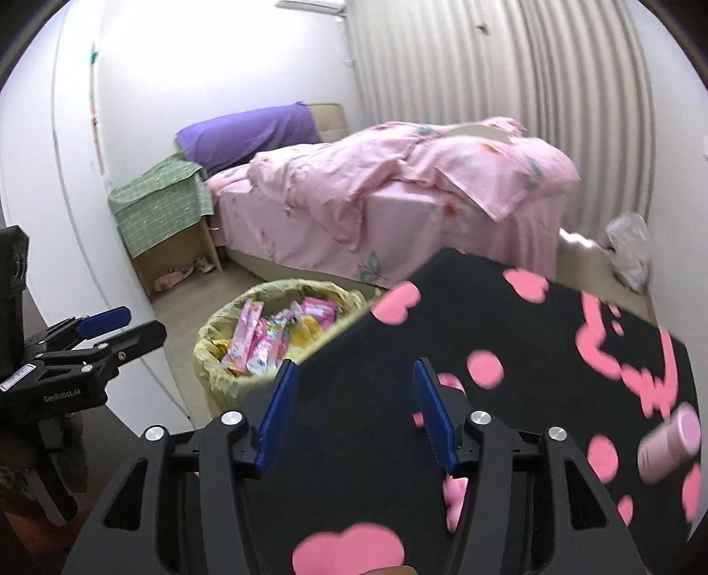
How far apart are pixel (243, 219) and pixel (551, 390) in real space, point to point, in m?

They're about 1.42 meters apart.

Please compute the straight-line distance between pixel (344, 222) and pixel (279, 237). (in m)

Straight line: 0.49 meters.

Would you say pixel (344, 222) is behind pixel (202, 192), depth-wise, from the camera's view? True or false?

false

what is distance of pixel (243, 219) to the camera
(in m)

Somewhere near 1.29 meters.

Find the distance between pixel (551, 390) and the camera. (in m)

Looks like 0.22 meters.

